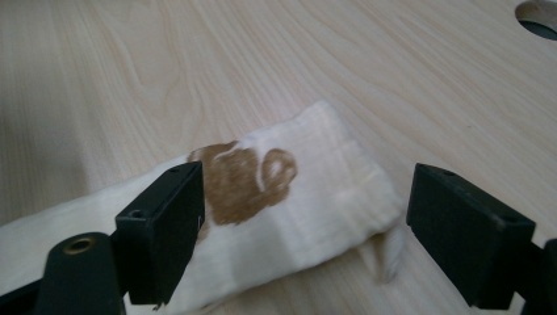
What's the depth to the spot at pixel 241,162 (inches)? Leave out the unit. -> 5.9
How much distance separates the camera from the spot at pixel 524,179 (inches)? Leave out the unit. -> 5.9
How far does the spot at pixel 527,190 sit from the spot at pixel 17,192 (inches)? Leave out the unit. -> 10.7
